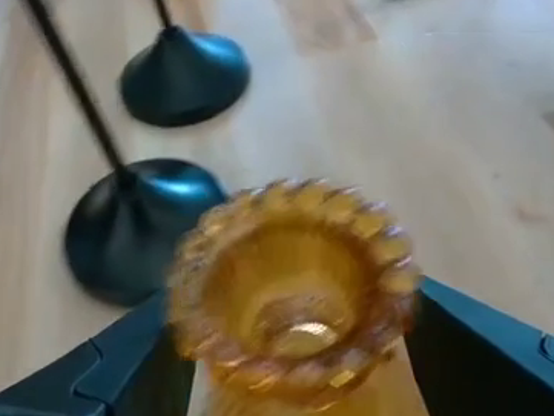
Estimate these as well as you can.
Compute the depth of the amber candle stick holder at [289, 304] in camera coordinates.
3.6in

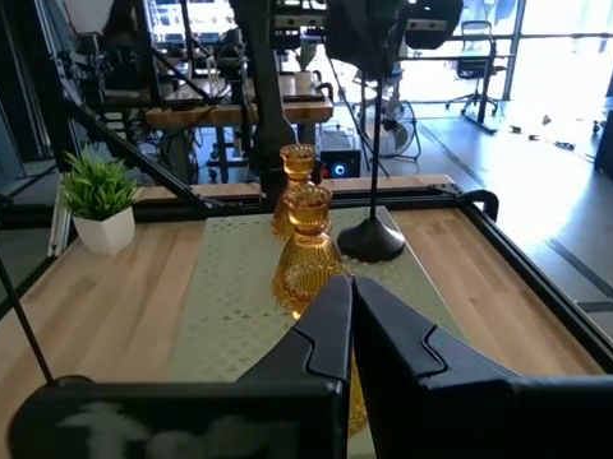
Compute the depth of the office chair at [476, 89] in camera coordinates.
189.5in

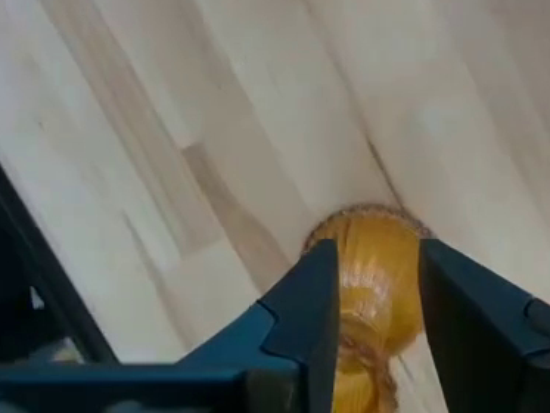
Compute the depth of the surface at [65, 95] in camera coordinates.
10.1in

